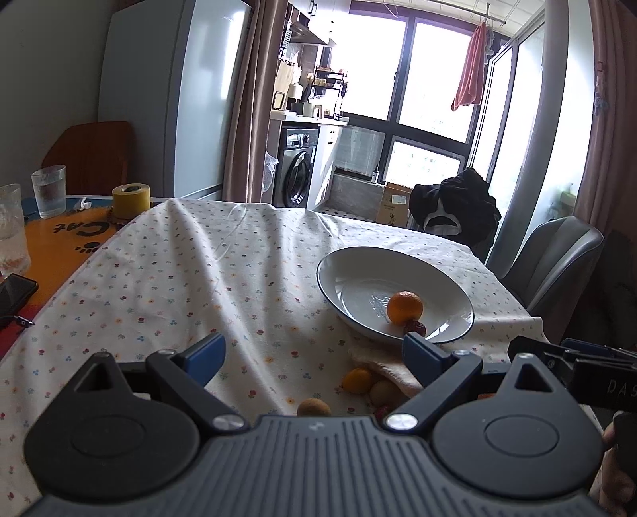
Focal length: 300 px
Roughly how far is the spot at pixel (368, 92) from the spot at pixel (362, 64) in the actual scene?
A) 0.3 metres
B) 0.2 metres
A
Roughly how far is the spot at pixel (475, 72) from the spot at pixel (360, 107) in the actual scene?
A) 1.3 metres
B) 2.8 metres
A
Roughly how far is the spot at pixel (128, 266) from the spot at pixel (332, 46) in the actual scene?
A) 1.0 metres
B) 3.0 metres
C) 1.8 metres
B
